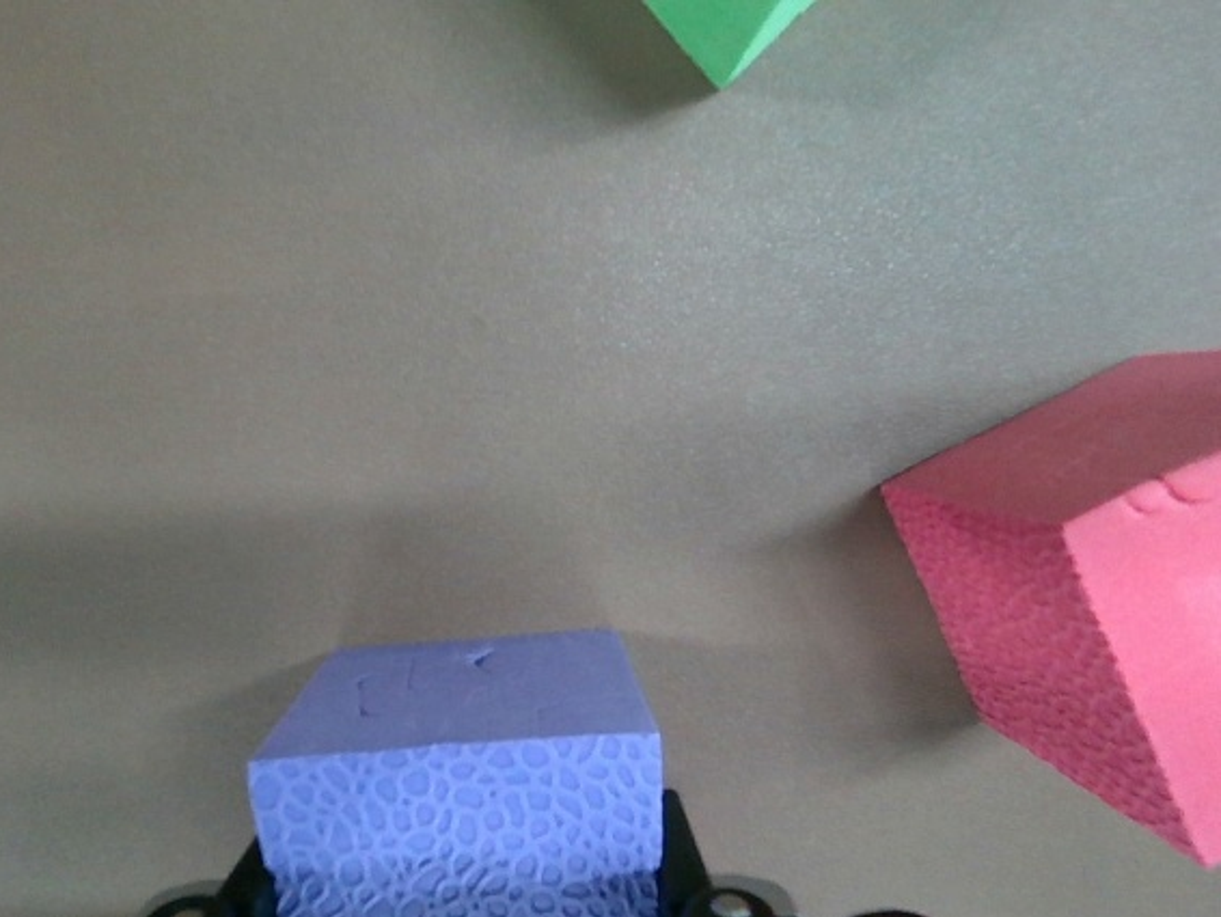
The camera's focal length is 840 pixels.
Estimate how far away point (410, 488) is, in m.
0.17
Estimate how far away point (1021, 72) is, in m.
0.17
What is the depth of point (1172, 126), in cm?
16.8
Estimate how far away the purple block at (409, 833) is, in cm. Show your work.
Actual size ≈ 5.9 cm
Edges: (259, 833), (661, 833)
Size in pixels = 661 - 259 = 402 px
Depth = focal length * actual size / size in pixels = 840 * 5.9 / 402 = 12.3 cm
